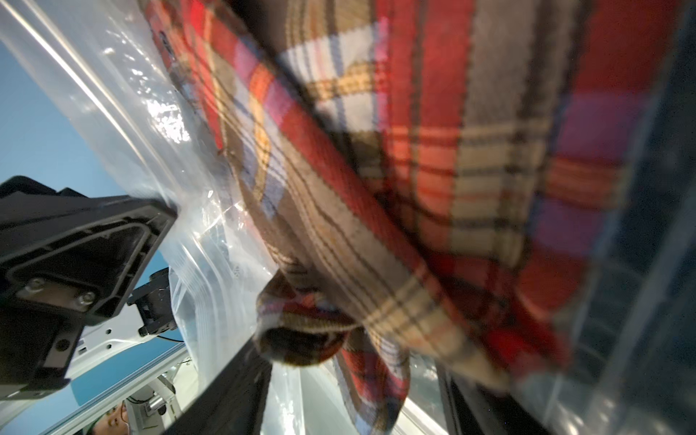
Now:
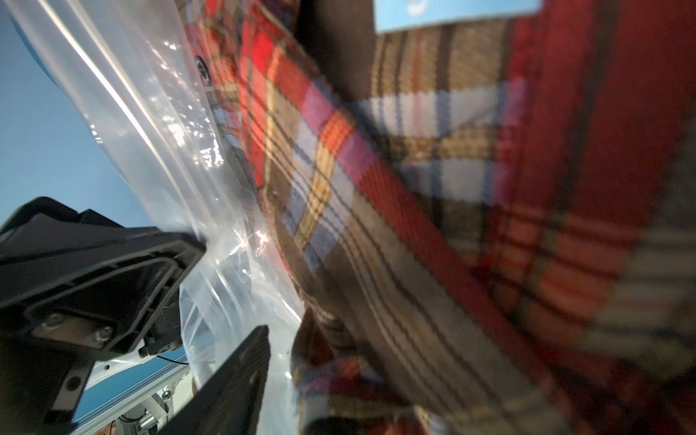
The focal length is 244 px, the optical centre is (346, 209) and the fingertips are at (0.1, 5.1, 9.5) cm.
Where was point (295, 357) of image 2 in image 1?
[261, 294]
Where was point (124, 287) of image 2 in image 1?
[105, 258]
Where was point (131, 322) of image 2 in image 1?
[112, 287]
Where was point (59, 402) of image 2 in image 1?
[50, 361]
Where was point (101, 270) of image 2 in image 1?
[76, 235]
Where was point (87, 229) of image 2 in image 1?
[60, 199]
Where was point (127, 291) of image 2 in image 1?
[108, 262]
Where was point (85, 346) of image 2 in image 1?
[69, 309]
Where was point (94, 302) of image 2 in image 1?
[76, 270]
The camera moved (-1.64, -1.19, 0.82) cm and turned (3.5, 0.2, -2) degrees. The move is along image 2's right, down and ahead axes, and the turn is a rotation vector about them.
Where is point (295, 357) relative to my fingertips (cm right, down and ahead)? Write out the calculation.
Same point in image 1: (261, 294)
Lens distortion: small
Without the rotation = (261, 294) rotated by (-3.5, -0.2, 2) degrees = (255, 308)
Disparity in y = 308 - 357 = -49 px
Pixels from centre = 308 - 209 = 99 px
Depth = (focal length · move down - pixels from centre · move ahead) / disparity = (244 · (-1.19) - 99 · 0.82) / (-49) = (-290.36 - 81.18) / (-49) = -371.54 / (-49) = 7.6 cm
Right of the camera ≈ -1.6 cm
Down from the camera ≈ 4.3 cm
Offset = (right, down, depth) - fingertips = (-1.6, 4.3, 7.6) - (0.1, 5.1, 9.5) = (-1.7, -0.8, -1.9) cm
Between the fingers? maybe
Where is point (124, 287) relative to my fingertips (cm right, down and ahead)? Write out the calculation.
Same point in image 1: (105, 258)
Lens distortion: small, but non-square pixels can throw off triangulation
Estimated depth ≈ 13.0 cm
Right of the camera ≈ -11.9 cm
Down from the camera ≈ 3.9 cm
Offset = (right, down, depth) - fingertips = (-11.9, 3.9, 13.0) - (0.1, 5.1, 9.5) = (-12.0, -1.2, 3.5) cm
Between the fingers? no
